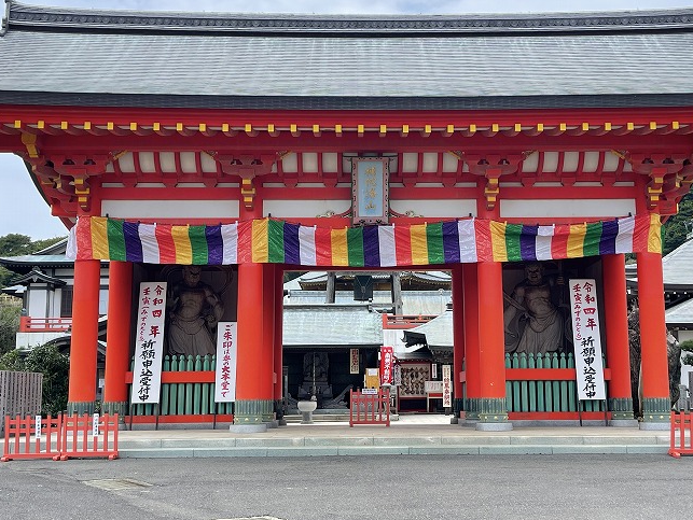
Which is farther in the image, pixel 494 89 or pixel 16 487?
pixel 494 89

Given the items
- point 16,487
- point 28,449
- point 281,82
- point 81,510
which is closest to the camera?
point 81,510

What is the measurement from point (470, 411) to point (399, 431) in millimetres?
2082

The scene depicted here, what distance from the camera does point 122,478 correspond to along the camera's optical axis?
8.99 m

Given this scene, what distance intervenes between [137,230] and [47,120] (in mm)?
2271

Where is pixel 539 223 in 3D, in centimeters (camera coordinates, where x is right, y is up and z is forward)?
(331, 63, 1326)

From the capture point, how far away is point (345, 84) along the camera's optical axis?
13275 millimetres

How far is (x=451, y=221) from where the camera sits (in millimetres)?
12898

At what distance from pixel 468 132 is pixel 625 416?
587 cm

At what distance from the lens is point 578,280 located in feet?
46.7

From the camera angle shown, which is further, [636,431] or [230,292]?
[230,292]

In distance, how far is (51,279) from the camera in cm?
3945

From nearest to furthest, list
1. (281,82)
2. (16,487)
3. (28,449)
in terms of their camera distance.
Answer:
(16,487) → (28,449) → (281,82)

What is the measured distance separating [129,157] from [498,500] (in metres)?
8.76

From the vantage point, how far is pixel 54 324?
128 feet

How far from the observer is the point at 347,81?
44.3ft

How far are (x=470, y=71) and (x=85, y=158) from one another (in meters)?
6.93

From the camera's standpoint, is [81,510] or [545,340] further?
[545,340]

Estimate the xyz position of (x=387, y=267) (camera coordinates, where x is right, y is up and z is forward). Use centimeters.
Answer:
(70, -13, 1320)

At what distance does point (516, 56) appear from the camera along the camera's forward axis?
15.1 meters

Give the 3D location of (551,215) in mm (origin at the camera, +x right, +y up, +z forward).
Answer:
(3540, 764, 13332)

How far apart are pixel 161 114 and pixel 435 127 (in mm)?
4165

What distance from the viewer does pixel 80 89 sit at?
12642 millimetres
